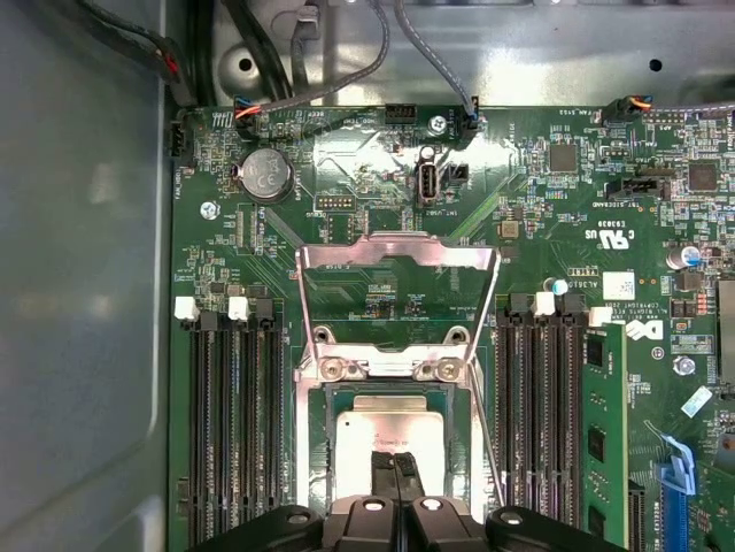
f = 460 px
Can I get the width of the coin battery? (in centimetres) Round it. It's about 2 centimetres across.
